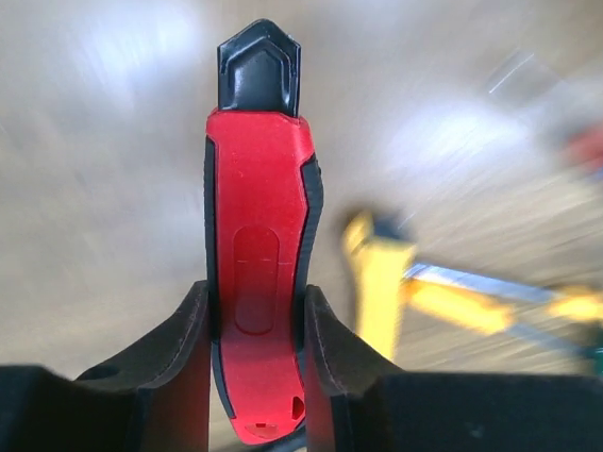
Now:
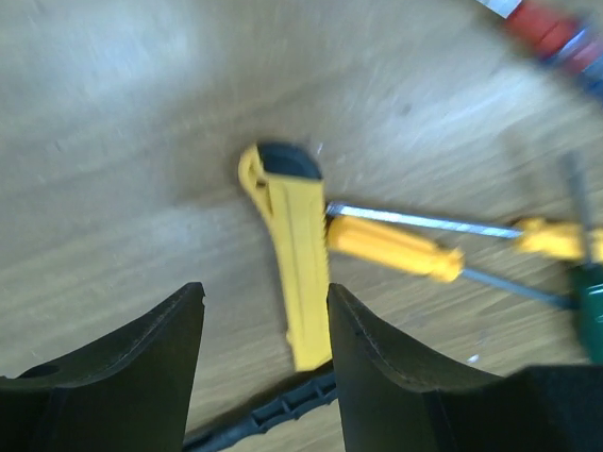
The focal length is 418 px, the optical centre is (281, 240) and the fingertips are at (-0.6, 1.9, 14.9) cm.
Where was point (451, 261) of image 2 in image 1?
[501, 315]
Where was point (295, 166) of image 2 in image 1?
[393, 230]
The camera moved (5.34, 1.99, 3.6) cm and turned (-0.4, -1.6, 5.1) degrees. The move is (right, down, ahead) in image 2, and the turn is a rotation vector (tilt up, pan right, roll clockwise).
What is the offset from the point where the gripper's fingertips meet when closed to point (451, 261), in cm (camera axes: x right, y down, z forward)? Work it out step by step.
In image 1: (501, 315)
Lens distortion: small
With the camera's turn undone = (501, 315) rotated by (0.4, 1.6, -5.1) degrees = (522, 292)
Parallax in x = 522 − 451 = 71 px
Pixels from centre = 522 − 281 = 241 px
Depth = (focal length × move right − pixels from centre × move ahead) / parallax = (418 × 5.34 − 241 × 3.6) / 71 = (2232.12 − 867.6) / 71 = 1364.52 / 71 = 19.2 cm
Right of the camera = (x − centre x) × depth / focal length = (451 − 281) × 19.2 / 418 = 7.8 cm
Down from the camera = (y − centre y) × depth / focal length = (261 − 240) × 19.2 / 418 = 1.0 cm
Offset = (right, down, depth) − fingertips = (7.8, 1.0, 19.2) − (-0.6, 1.9, 14.9) = (8.4, -0.9, 4.3) cm
If I closed now, would that point be between the fingertips? no
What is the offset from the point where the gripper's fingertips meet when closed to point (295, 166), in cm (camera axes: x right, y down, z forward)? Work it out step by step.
In image 1: (393, 230)
Lens distortion: small
With the camera's turn undone = (393, 230) rotated by (0.4, 1.6, -5.1) degrees = (404, 216)
Parallax in x = 404 − 295 = 109 px
Pixels from centre = 404 − 281 = 123 px
Depth = (focal length × move right − pixels from centre × move ahead) / parallax = (418 × 5.34 − 123 × 3.6) / 109 = (2232.12 − 442.8) / 109 = 1789.32 / 109 = 16.4 cm
Right of the camera = (x − centre x) × depth / focal length = (295 − 281) × 16.4 / 418 = 0.5 cm
Down from the camera = (y − centre y) × depth / focal length = (166 − 240) × 16.4 / 418 = -2.9 cm
Offset = (right, down, depth) − fingertips = (0.5, -2.9, 16.4) − (-0.6, 1.9, 14.9) = (1.1, -4.8, 1.5) cm
If I closed now, would that point be between the fingertips? no
